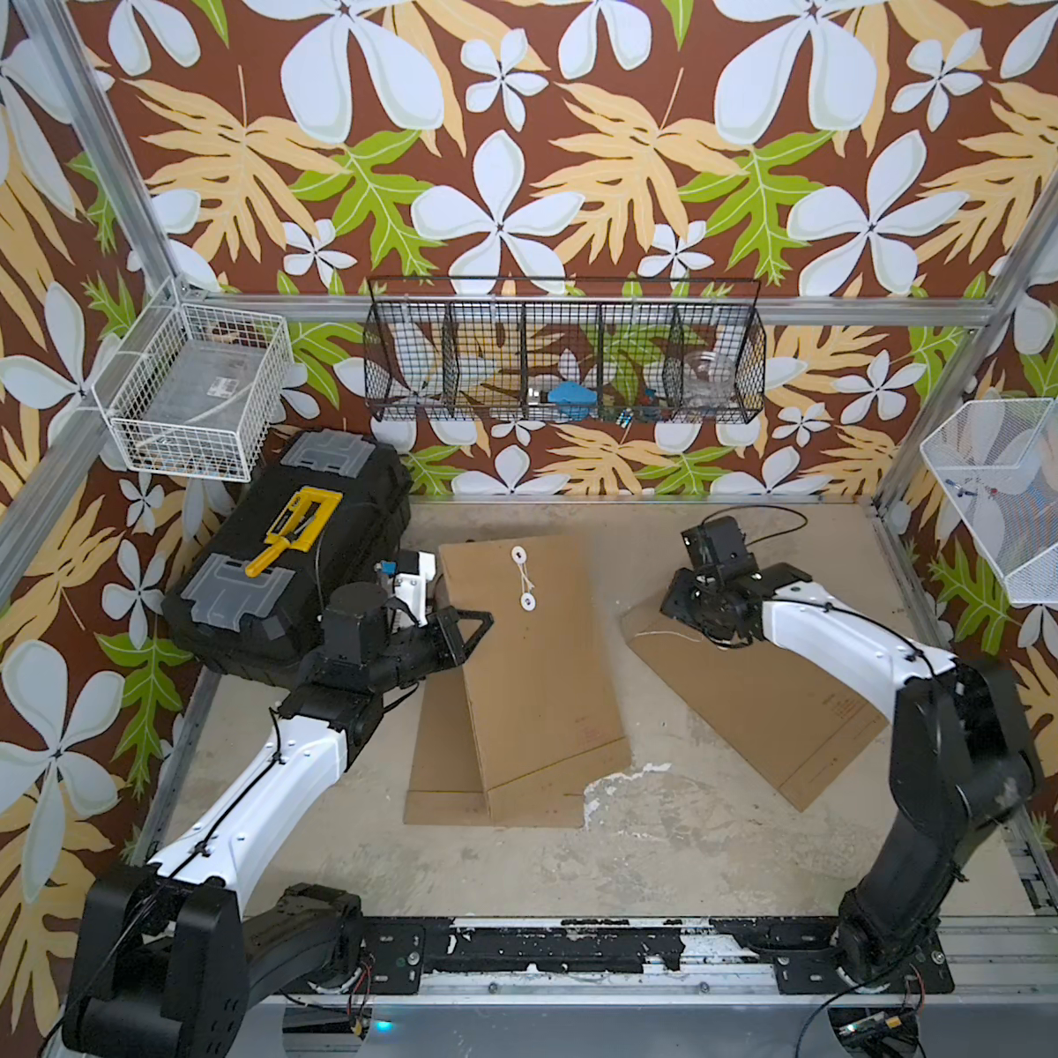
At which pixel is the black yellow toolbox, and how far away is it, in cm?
(278, 598), 86.6 cm
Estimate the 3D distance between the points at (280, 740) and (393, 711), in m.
0.186
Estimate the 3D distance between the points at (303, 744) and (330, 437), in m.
0.649
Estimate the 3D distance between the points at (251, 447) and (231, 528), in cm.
17.1
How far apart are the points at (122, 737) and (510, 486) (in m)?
0.744
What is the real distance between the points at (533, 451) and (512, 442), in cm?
4.3
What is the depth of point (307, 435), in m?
1.076
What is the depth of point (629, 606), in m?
1.076
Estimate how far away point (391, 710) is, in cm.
73.4
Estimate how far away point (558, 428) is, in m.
1.148
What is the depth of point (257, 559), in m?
0.886
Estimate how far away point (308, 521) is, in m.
0.953
